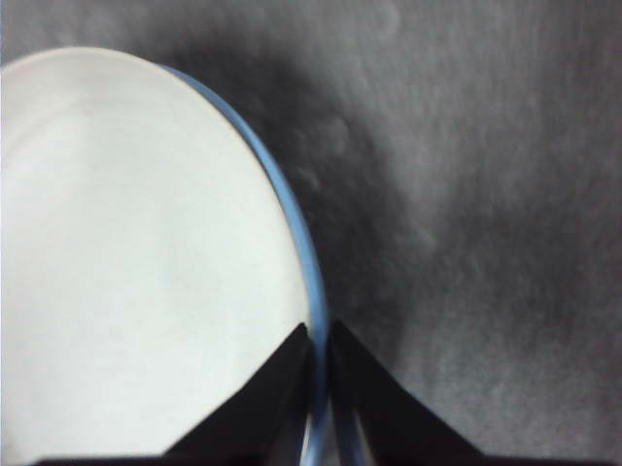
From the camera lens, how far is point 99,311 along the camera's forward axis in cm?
17.1

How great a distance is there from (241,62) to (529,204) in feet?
0.41

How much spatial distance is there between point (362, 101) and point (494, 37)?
48 millimetres

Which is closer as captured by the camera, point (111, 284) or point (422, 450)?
point (422, 450)

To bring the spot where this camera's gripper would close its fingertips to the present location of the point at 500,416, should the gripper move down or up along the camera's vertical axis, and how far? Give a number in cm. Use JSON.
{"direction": "down", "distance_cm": 2.8}

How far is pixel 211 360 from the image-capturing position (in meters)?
0.15

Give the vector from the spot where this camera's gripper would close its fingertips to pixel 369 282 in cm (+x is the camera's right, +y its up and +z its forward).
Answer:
(1.7, 1.2, 3.2)

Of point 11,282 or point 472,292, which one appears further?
point 11,282

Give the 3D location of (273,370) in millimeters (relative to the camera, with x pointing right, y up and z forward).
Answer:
(-10, -30, 93)

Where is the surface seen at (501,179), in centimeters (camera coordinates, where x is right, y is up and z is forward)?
(5.9, 1.7, 14.2)

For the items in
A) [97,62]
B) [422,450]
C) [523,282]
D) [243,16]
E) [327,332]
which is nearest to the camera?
[422,450]

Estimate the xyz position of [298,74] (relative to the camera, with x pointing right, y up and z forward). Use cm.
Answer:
(-0.8, 6.2, 17.3)

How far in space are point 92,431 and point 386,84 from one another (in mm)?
172

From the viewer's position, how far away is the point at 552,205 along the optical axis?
0.14 m

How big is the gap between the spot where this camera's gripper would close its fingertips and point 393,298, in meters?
0.04

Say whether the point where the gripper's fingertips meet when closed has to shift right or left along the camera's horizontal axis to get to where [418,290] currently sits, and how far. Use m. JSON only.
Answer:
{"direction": "right", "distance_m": 0.033}

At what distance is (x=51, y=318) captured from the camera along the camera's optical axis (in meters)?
0.18

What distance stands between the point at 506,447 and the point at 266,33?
6.83 inches

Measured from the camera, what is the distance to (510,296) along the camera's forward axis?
138 mm

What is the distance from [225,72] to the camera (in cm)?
18.7

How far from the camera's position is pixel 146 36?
208 millimetres

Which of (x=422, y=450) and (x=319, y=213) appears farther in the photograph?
(x=319, y=213)

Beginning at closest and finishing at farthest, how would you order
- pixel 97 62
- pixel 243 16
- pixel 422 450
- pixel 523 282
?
pixel 422 450, pixel 523 282, pixel 97 62, pixel 243 16

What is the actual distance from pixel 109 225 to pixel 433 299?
0.409ft

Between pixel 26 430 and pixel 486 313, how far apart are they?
0.617ft

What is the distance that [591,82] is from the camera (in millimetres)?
134

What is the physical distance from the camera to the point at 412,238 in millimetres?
151
